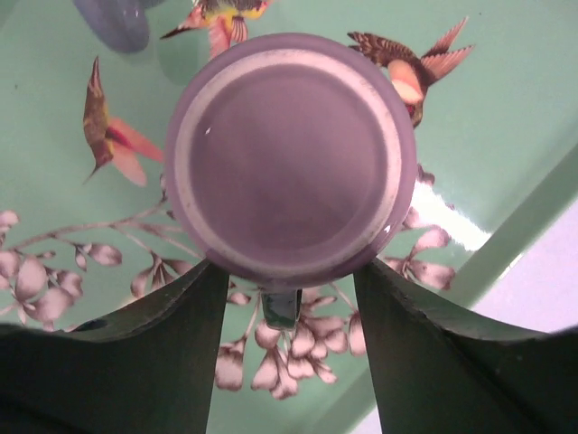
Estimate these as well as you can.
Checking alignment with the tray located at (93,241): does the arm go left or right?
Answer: Left.
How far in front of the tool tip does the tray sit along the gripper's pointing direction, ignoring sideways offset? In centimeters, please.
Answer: 4.1 cm.
